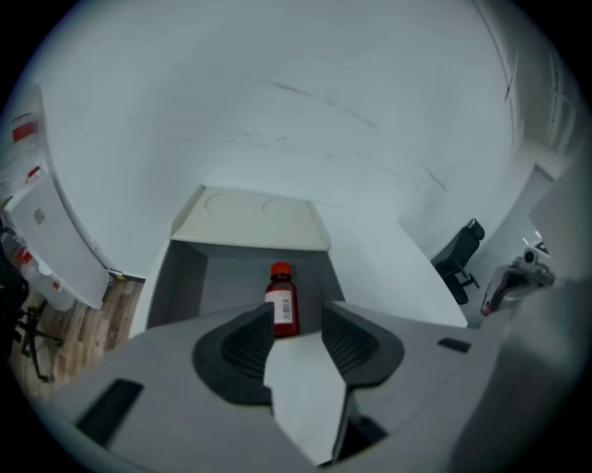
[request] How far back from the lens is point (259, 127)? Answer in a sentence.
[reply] From the lens, point (259, 127) is about 11.0in away.
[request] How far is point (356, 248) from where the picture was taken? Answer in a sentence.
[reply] Point (356, 248) appears at a camera distance of 13.4in.
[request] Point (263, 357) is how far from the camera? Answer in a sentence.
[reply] Relative to the camera, point (263, 357) sits at a depth of 3.1in.
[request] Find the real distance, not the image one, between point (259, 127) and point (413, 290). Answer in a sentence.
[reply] The actual distance between point (259, 127) and point (413, 290) is close to 22.6in.
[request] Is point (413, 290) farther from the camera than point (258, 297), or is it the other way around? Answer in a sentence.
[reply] Depth comparison of point (413, 290) and point (258, 297): the farther is point (413, 290).
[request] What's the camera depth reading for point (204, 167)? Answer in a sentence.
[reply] Looking through the camera, point (204, 167) is about 12.3in away.
